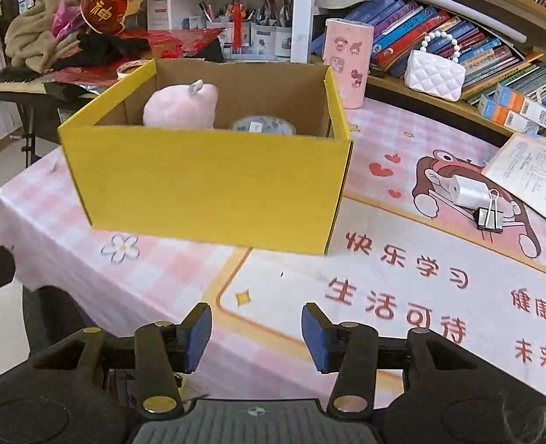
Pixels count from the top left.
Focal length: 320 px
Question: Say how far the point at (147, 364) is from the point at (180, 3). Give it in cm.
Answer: ~98.4 cm

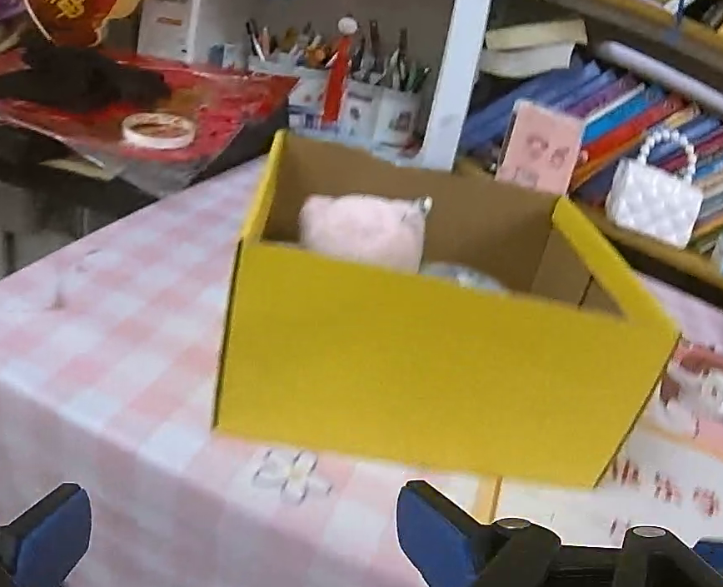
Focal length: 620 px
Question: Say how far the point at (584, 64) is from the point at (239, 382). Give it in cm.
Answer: ~69.0 cm

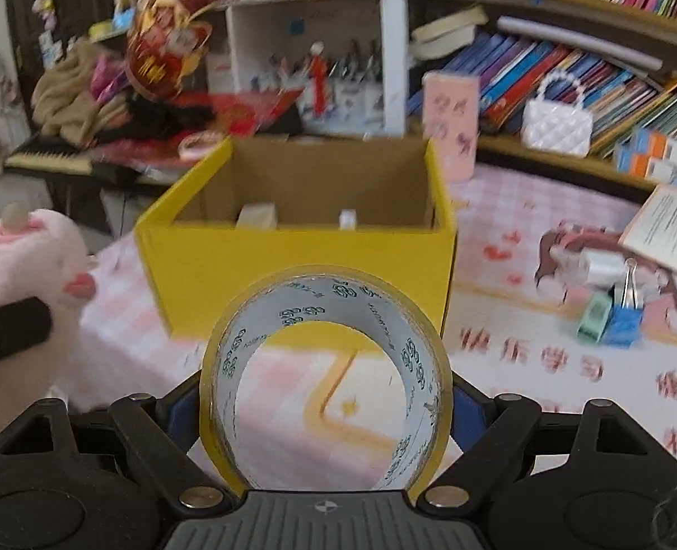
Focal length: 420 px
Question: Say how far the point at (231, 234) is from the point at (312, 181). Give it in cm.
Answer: ~21.3 cm

